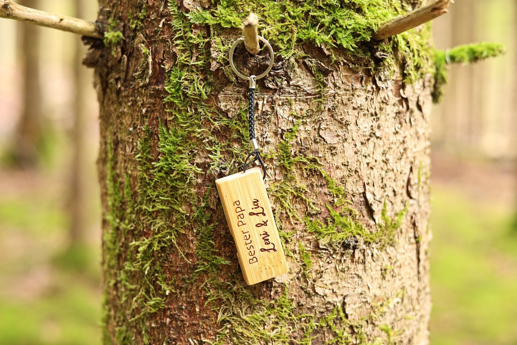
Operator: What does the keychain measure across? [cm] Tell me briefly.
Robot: Side to side, the width of the keychain is about 2.7 cm.
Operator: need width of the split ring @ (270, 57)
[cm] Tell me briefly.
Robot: The split ring @ (270, 57) is approximately 2.6 cm in width.
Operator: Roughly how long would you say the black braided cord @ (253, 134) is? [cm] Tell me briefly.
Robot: The longest side of the black braided cord @ (253, 134) is approximately 5.3 cm.
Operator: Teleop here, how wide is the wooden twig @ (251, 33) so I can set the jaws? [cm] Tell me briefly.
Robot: The breadth of the wooden twig @ (251, 33) is about 0.8 cm.
